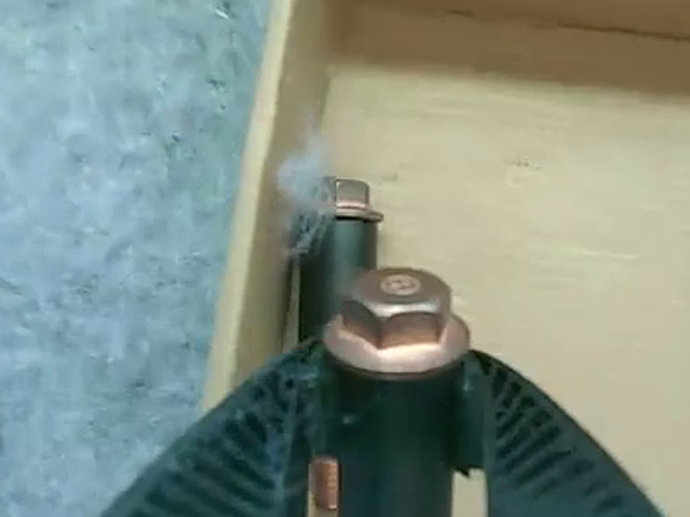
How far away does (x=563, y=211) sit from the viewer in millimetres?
194

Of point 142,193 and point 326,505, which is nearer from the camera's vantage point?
point 326,505

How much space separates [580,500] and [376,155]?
0.124m

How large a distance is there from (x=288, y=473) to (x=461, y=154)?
119 millimetres

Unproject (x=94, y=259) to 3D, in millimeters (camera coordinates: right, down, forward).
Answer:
(-61, 0, 201)

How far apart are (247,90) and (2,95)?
61 millimetres

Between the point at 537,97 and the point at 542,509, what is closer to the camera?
the point at 542,509

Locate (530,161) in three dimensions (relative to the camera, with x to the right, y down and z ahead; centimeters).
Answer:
(4.8, -2.5, 19.6)

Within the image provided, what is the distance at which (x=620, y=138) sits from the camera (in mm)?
196

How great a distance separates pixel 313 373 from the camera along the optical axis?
0.380 ft

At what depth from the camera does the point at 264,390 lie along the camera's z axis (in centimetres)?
11.2

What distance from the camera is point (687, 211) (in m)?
0.192

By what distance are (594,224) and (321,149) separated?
72mm

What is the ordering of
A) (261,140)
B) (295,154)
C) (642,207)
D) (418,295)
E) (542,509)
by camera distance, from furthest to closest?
1. (642,207)
2. (295,154)
3. (261,140)
4. (418,295)
5. (542,509)

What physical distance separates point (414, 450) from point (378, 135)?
10.5 centimetres

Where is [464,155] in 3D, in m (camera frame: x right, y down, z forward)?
(0.031, -0.026, 0.197)

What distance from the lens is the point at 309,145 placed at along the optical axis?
0.614 ft

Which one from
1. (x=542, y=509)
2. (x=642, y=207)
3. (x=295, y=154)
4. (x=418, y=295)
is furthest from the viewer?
(x=642, y=207)

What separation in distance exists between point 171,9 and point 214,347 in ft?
0.350

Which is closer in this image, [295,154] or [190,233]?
[295,154]

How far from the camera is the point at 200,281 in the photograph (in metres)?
0.199

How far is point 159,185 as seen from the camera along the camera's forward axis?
203 millimetres

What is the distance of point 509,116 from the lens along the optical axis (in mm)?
198
